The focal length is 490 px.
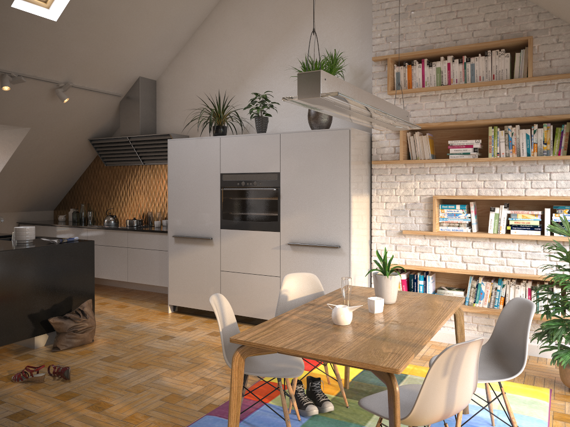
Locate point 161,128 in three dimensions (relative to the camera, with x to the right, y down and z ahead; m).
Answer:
(-1.70, -0.88, 6.75)

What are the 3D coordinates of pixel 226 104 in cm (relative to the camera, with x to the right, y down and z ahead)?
(-73, -111, 620)

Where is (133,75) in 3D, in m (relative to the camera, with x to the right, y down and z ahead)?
(-1.98, -1.53, 6.45)

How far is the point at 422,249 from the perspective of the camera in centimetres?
472

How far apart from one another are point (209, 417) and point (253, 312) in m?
2.04

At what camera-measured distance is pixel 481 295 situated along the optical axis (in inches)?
177

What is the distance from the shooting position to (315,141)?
15.5 ft

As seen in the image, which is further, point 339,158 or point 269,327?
point 339,158

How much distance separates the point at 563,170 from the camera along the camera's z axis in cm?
414

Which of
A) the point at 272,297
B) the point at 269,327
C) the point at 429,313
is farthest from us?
the point at 272,297

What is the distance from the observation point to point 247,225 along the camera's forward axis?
5115 millimetres

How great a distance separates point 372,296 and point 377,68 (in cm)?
263

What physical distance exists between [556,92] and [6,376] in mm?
4975

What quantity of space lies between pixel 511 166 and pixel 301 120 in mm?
2326

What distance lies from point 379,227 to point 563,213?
1.61 metres

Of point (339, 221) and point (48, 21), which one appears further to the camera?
point (48, 21)

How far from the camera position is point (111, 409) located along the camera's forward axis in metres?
3.21

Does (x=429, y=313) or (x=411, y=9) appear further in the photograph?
(x=411, y=9)

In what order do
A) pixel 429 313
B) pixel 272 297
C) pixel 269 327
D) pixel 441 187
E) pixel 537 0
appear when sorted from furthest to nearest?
pixel 272 297 → pixel 441 187 → pixel 537 0 → pixel 429 313 → pixel 269 327

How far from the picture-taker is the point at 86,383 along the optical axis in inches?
143

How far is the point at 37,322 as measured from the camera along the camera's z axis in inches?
174

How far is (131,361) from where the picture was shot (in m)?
4.10

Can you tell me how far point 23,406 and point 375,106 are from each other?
296cm
